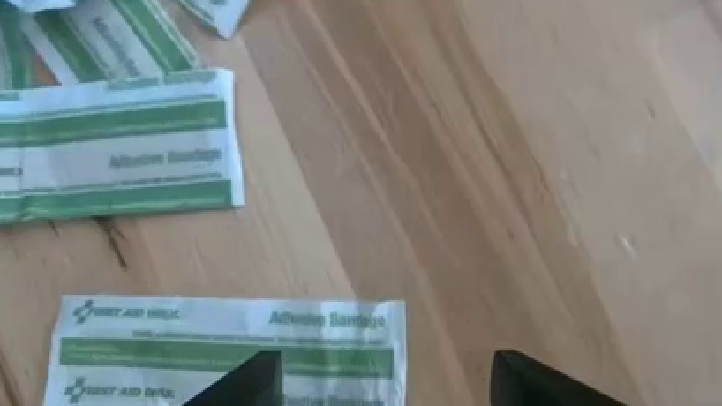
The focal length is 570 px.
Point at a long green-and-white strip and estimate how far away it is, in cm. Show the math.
Location: (108, 37)
Edge pixels: (53, 70), (166, 14)
Size in pixels = √((166 − 53)² + (70 − 14)²) = 126 px
True size ≈ 3.3 cm
Depth = focal length × true size ÷ size in pixels = 570 × 3.3 ÷ 126 = 14.9 cm
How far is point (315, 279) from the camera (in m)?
0.14
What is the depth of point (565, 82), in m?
0.14
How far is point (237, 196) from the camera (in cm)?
14.3
